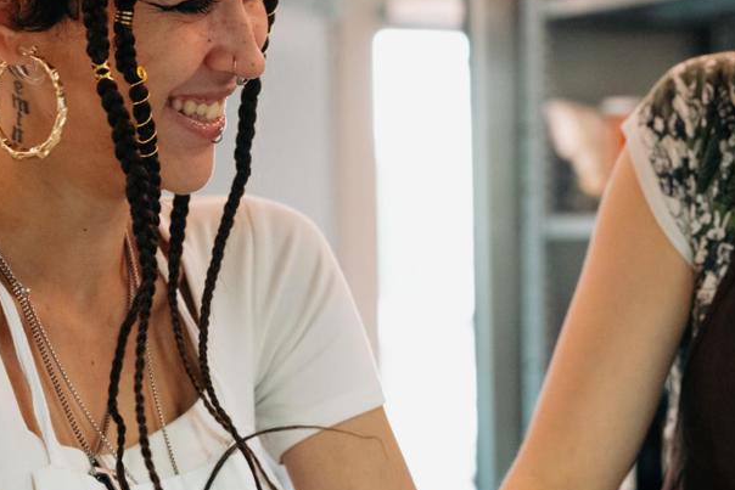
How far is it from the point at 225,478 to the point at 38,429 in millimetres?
160

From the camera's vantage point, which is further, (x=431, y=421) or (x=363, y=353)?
(x=431, y=421)

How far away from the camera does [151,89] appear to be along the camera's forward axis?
126 centimetres

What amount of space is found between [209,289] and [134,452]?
14 cm

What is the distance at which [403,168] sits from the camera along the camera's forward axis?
4567mm

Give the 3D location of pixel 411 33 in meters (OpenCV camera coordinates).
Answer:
(0.12, -0.58, 4.59)

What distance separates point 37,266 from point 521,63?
1.84 metres

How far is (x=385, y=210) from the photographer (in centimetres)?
450

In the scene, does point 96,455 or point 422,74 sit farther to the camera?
point 422,74

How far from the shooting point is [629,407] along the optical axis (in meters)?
1.49

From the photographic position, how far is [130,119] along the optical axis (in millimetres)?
1232

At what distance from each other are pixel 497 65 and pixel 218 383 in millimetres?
1758

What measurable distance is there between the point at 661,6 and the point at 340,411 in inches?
62.0

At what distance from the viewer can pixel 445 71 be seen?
466 centimetres

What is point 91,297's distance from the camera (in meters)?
1.39

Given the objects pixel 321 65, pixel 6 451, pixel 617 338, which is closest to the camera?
pixel 6 451

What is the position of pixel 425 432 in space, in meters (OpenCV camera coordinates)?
(0.17, 0.55, 4.98)

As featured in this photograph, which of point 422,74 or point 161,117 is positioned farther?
point 422,74

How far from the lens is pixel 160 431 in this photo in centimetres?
136

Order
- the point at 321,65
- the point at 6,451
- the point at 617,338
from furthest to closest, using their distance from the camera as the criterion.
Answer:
the point at 321,65 > the point at 617,338 > the point at 6,451

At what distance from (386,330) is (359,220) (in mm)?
552

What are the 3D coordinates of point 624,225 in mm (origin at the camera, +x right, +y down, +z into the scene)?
(234, -17, 1520)

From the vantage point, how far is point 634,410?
4.91 feet
